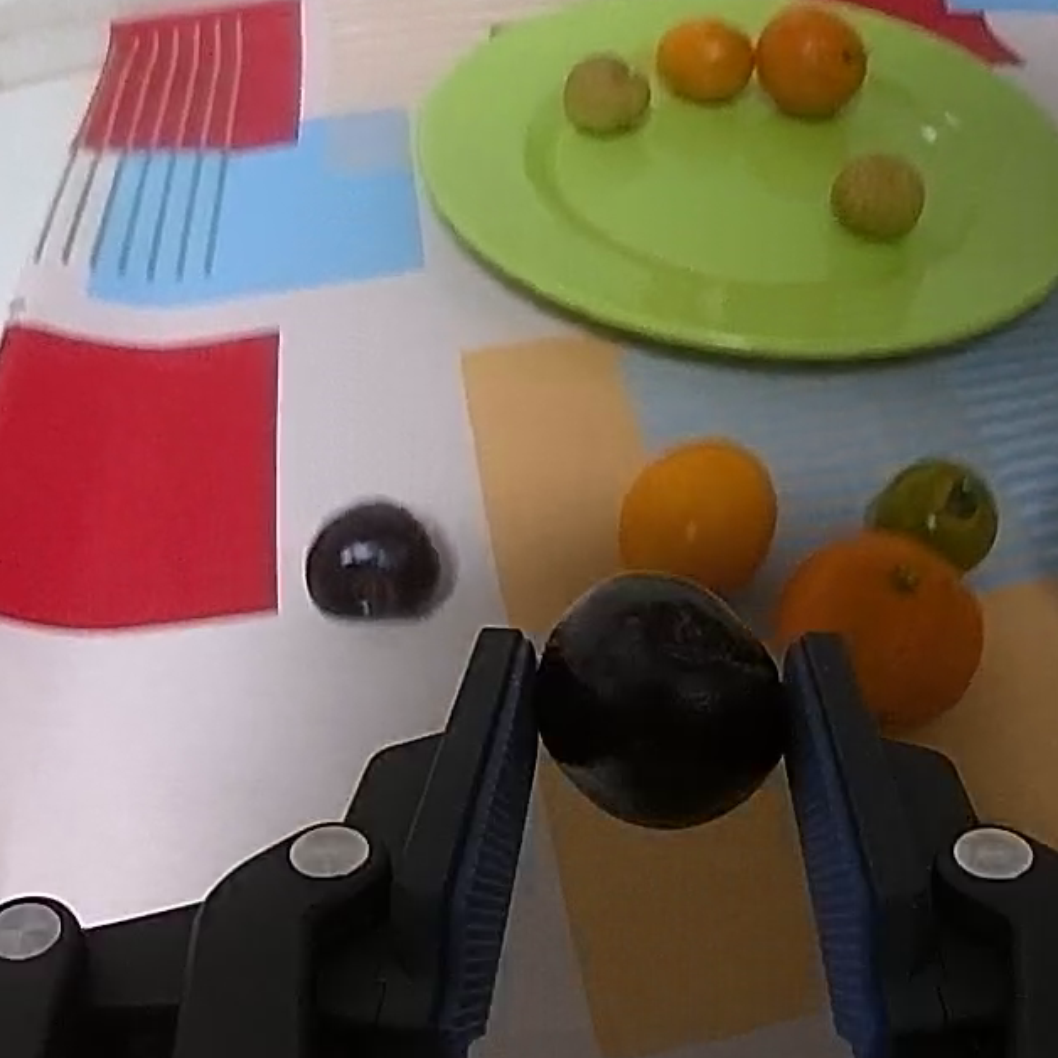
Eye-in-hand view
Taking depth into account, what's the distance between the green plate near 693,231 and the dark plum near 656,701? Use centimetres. 22.0
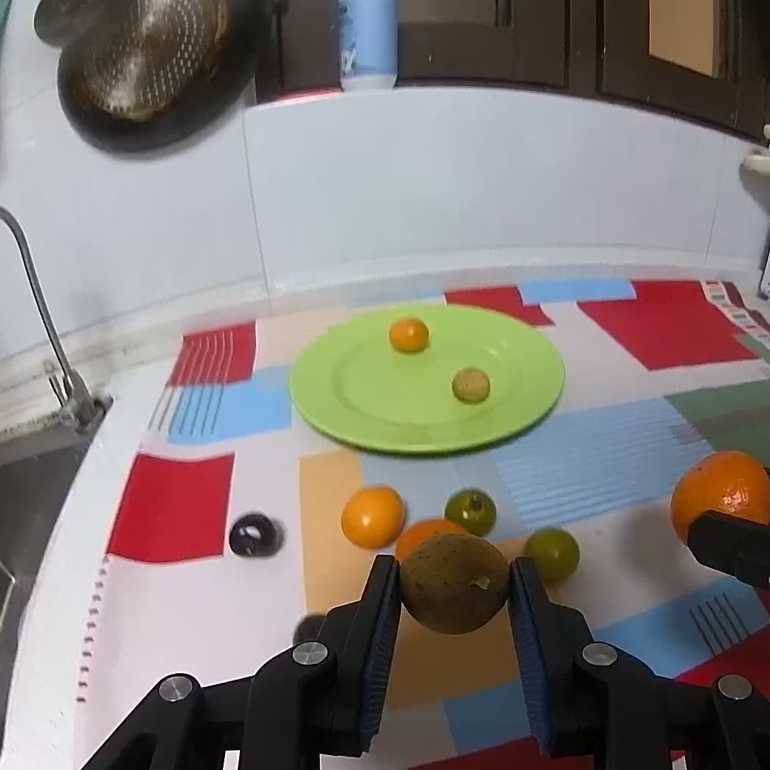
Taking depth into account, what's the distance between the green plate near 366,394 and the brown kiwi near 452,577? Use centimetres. 26.4
